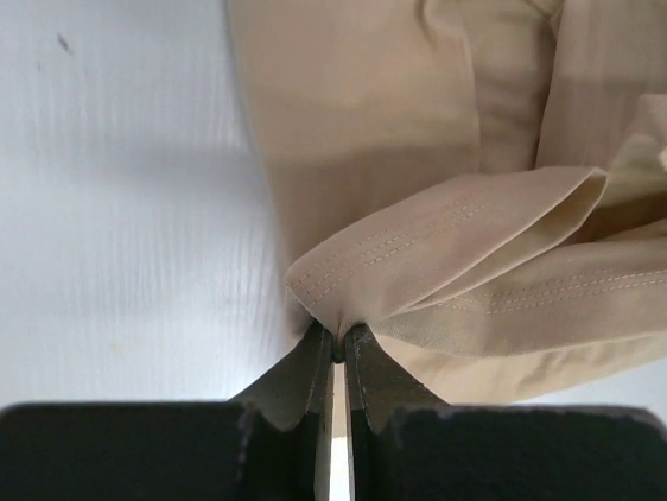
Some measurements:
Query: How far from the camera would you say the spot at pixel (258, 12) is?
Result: 183 millimetres
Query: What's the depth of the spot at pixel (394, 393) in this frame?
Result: 80 millimetres
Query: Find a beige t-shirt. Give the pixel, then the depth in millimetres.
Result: (366, 131), 199 millimetres
